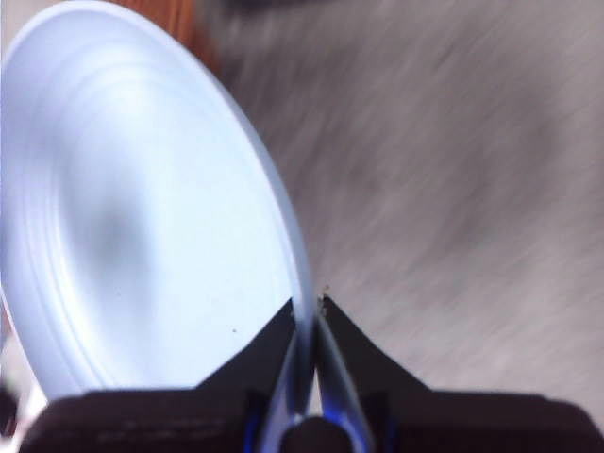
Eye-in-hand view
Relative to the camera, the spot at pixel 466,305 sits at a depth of 22.8 cm.
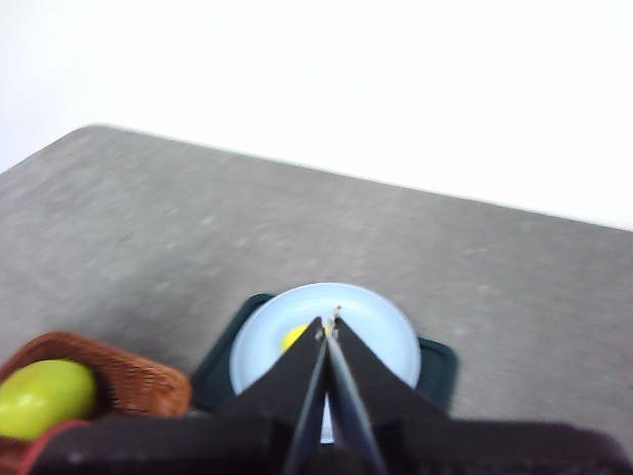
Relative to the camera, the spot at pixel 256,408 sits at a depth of 8.1 cm.
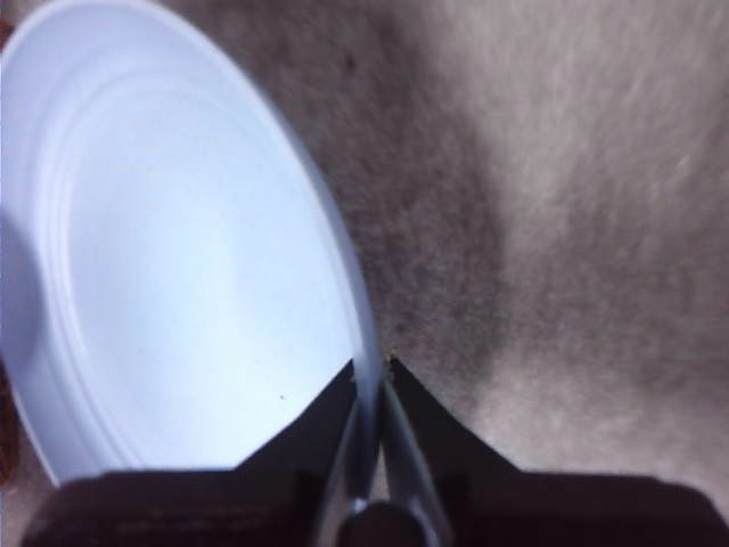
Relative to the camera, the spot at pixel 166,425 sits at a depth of 19.8 cm.
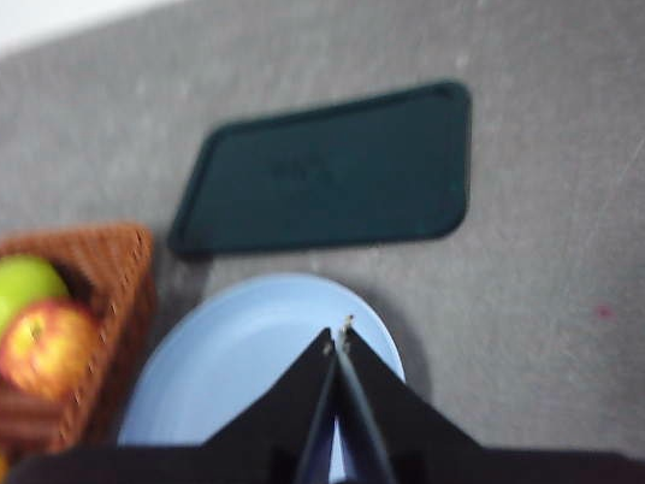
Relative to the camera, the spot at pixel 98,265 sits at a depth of 47.2 cm.
